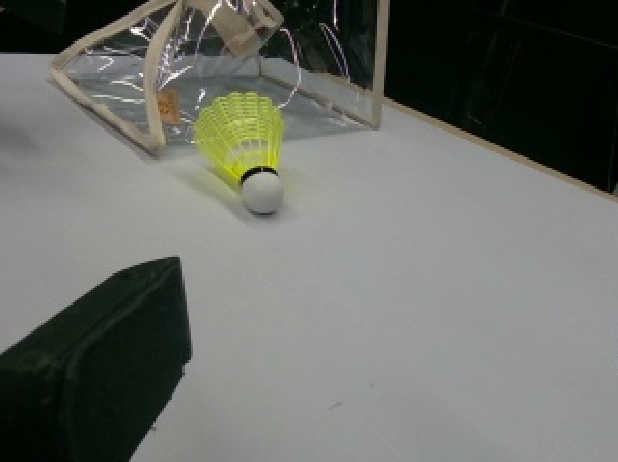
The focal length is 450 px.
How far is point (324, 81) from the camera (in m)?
0.486
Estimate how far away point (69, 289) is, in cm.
20.3
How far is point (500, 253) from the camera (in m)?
0.308
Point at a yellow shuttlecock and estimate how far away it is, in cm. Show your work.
Position in the image: (239, 123)
Edges: (204, 153), (278, 153)
Apparent span = 278 - 204 = 74 px
Actual span ≈ 5.3 cm
Distance = focal length · actual span / apparent span = 450 · 5.3 / 74 = 32.2 cm
